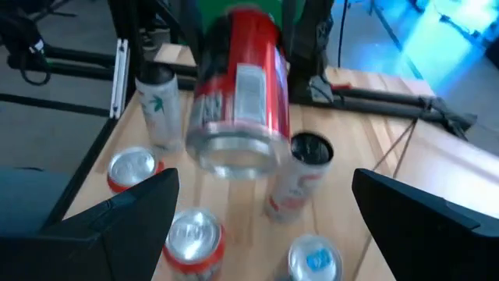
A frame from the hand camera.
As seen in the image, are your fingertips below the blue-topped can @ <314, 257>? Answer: No.
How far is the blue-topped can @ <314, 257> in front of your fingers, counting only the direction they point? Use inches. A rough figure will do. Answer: 3in.
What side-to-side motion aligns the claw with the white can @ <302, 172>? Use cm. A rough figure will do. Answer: Right by 5cm.
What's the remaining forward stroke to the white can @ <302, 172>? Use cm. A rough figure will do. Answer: 16cm.
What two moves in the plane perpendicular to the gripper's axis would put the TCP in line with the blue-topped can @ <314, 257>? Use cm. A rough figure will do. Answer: Right by 5cm, down by 13cm.
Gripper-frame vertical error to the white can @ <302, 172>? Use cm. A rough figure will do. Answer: Down by 8cm.
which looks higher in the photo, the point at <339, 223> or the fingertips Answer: The fingertips.
